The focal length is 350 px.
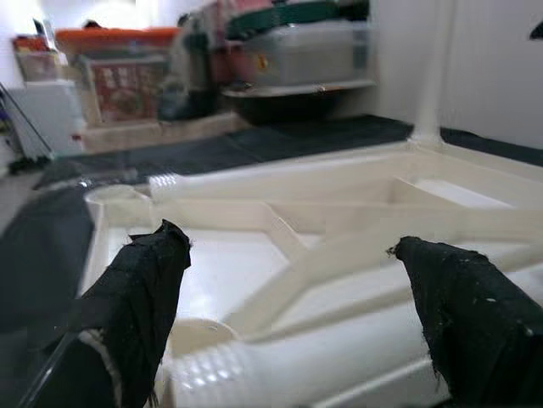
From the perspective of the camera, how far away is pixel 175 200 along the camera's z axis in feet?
1.087

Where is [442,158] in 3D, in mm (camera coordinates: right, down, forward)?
(210, -57, 421)

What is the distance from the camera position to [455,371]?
74 mm

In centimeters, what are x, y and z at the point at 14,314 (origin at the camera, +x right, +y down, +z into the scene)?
(-18.9, 8.1, 25.5)

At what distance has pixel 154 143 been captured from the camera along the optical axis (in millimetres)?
1055

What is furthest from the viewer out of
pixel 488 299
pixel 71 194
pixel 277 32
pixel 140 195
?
pixel 277 32

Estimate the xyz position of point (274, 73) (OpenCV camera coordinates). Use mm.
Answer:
(9, -337, 884)

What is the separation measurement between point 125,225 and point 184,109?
800mm

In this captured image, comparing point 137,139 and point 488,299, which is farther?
point 137,139

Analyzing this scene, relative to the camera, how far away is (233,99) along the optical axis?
0.914 metres

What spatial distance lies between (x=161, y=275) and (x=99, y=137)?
105.9cm

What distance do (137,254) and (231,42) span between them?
1144mm

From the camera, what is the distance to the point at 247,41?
0.922m

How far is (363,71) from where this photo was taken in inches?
33.89

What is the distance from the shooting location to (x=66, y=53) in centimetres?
95.4

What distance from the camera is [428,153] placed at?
0.420 meters

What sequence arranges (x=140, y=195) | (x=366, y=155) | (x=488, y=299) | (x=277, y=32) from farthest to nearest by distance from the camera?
(x=277, y=32), (x=366, y=155), (x=140, y=195), (x=488, y=299)

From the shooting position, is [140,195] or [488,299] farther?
[140,195]

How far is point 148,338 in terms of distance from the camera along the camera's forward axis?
7.4 centimetres

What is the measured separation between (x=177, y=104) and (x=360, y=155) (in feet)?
2.567

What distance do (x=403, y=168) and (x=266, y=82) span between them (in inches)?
24.34

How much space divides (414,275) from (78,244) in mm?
343

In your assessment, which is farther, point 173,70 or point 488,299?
point 173,70
